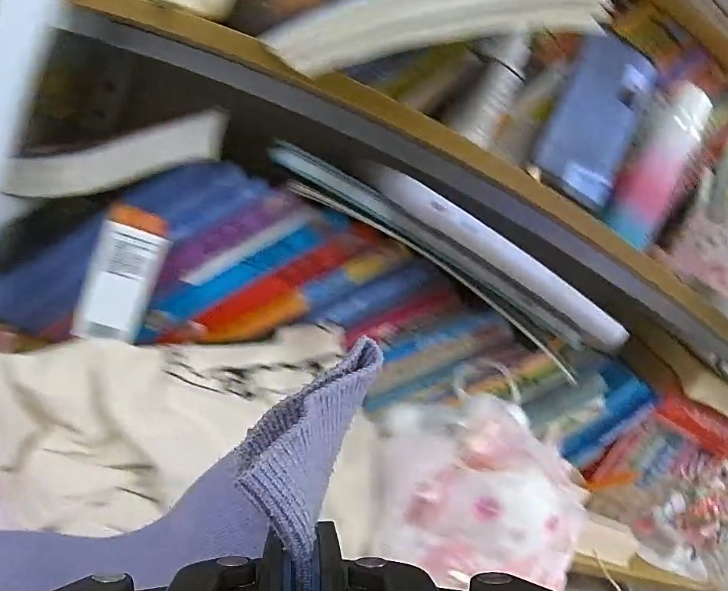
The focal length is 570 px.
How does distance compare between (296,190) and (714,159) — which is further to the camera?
(714,159)

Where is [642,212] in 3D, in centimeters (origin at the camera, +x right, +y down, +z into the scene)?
(23.6, -7.8, 44.3)

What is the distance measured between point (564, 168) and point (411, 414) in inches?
9.23

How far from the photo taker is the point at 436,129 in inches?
14.50

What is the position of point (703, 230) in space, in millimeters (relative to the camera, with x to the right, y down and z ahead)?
(313, -73, 460)

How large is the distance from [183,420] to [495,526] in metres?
0.23

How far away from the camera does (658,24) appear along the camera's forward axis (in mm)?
421

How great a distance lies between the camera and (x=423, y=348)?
48.9 cm

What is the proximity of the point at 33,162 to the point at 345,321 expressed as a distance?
276 mm

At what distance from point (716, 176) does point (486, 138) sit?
0.24 m

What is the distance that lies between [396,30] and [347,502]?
1.033 ft

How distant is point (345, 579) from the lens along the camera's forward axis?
0.322 ft

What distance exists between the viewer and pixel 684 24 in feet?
1.36

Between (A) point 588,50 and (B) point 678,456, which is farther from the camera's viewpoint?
(B) point 678,456

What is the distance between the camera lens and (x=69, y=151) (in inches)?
14.02

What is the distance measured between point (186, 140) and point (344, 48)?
5.51 inches

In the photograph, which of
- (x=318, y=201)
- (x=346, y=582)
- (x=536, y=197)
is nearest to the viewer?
(x=346, y=582)

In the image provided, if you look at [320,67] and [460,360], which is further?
[460,360]

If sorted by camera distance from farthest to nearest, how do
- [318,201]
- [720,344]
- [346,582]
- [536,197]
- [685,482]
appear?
[685,482] > [720,344] > [318,201] > [536,197] > [346,582]

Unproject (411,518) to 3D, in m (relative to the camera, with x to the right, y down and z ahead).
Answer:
(0.036, 0.160, 0.391)

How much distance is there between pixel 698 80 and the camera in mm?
434

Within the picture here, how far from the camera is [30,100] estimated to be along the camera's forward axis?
31.1 cm

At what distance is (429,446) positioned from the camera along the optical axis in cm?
40.9
